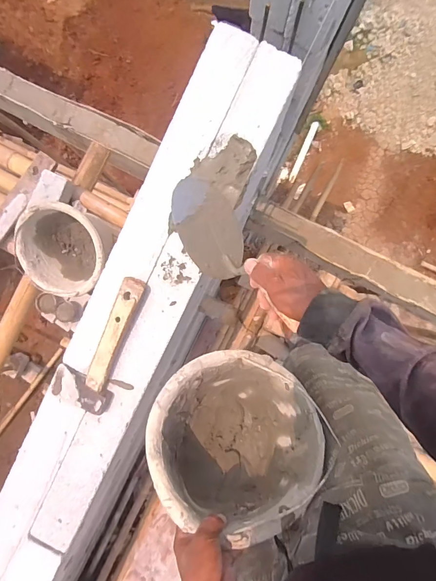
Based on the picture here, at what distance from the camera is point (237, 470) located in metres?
0.628

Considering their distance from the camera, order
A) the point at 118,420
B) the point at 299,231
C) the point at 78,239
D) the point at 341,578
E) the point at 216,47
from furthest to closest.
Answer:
the point at 299,231 > the point at 78,239 > the point at 118,420 > the point at 216,47 > the point at 341,578

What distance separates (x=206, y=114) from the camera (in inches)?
22.15

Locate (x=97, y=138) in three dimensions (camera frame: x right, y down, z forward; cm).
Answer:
(-58.0, -73.3, 174.6)

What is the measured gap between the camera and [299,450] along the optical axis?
54.6 cm

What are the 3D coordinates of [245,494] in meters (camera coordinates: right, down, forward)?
(0.045, 0.330, 0.586)

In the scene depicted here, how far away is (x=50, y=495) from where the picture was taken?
24.80 inches

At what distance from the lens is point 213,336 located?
4.049 feet

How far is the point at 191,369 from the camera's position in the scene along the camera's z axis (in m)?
0.558

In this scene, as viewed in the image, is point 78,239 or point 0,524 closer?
point 0,524

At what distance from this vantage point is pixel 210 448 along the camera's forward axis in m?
0.649

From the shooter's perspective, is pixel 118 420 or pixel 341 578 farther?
pixel 118 420

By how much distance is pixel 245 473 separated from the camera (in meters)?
0.625

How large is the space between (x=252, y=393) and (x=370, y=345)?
320mm

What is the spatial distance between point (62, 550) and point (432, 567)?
62.9 cm

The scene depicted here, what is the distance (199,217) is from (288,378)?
0.940 ft

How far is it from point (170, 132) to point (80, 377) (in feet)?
1.391

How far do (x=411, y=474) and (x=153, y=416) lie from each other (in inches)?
13.90

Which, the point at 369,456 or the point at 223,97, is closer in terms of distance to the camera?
the point at 369,456

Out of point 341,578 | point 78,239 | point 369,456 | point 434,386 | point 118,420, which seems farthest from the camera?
point 78,239

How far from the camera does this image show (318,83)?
157.4 cm

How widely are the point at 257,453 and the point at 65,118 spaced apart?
67.90 inches

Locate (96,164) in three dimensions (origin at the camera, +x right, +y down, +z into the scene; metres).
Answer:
(-0.383, -0.398, 1.139)
